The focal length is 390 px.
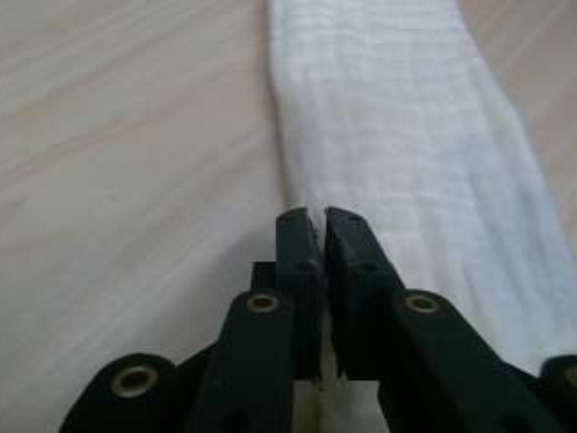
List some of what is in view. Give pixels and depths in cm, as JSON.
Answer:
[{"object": "cloth", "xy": [404, 136], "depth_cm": 12.1}]

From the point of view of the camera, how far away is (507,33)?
168mm

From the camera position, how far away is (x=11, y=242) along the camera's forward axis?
11.6 cm

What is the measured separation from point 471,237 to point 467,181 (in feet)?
0.062

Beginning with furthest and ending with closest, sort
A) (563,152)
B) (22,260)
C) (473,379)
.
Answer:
(563,152) → (22,260) → (473,379)

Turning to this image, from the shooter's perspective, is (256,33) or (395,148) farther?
(256,33)

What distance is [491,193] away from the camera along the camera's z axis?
114 mm

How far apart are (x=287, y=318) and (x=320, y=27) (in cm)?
12.2

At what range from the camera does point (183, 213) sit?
0.123 meters

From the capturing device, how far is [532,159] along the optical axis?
0.420 feet

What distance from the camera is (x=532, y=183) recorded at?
0.388 ft

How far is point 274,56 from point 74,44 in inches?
3.04

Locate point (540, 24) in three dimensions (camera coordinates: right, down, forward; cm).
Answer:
(11.0, -8.4, 17.2)

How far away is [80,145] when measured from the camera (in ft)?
0.428

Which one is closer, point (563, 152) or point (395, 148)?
point (395, 148)

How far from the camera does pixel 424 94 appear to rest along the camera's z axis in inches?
5.32

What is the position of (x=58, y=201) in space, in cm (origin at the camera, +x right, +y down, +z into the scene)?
(-7.3, -0.5, 12.2)

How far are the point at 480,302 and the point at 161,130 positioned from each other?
0.112m
